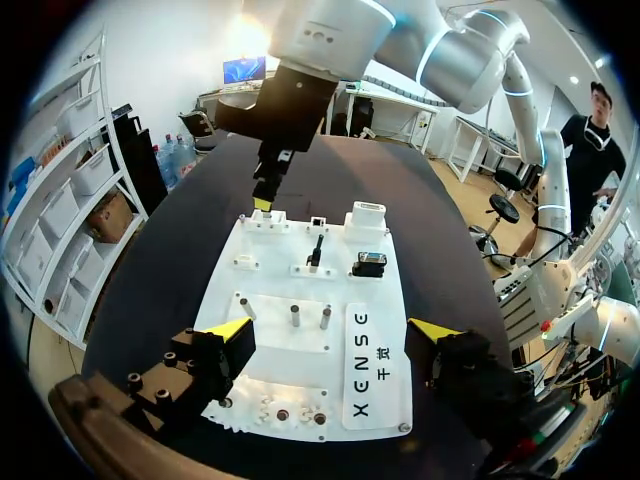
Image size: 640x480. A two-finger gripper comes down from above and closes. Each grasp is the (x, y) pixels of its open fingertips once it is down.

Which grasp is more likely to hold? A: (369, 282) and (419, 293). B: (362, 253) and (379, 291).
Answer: B

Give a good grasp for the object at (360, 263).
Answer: [[341, 268], [392, 277]]

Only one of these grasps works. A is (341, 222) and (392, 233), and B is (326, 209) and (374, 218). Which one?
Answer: A

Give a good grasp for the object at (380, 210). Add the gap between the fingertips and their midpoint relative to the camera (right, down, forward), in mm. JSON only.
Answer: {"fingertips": [[341, 213], [389, 234]], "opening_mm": 78, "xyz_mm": [51, -31, 304]}

